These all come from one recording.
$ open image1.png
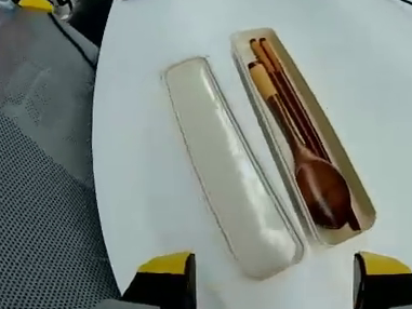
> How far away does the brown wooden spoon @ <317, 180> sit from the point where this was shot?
6.2 inches
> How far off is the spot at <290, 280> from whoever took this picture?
5.8 inches
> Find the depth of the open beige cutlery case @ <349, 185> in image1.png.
5.8 inches
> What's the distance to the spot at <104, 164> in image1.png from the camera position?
9.0 inches
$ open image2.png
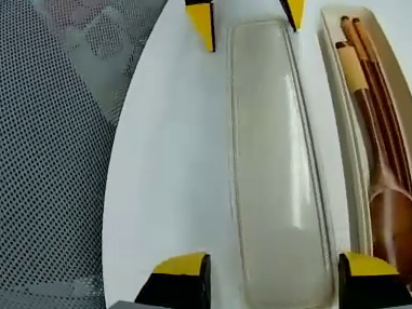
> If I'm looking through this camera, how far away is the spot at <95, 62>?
8.4 inches
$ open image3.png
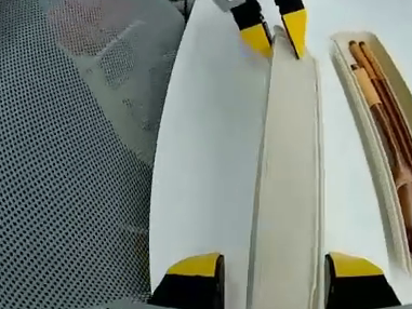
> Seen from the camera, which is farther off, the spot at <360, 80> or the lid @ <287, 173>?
the spot at <360, 80>
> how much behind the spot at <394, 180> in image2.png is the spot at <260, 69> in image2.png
2.9 inches
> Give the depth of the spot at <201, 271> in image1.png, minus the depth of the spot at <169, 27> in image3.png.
-5.6 inches
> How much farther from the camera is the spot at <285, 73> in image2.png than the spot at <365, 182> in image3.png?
1.0 inches
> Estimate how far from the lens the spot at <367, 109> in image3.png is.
5.8 inches
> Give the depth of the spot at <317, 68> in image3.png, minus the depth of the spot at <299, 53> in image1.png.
-1.7 inches
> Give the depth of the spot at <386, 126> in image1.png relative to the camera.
7.0 inches
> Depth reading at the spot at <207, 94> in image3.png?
8.9 inches
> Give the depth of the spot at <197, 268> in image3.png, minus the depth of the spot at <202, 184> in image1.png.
-3.9 inches
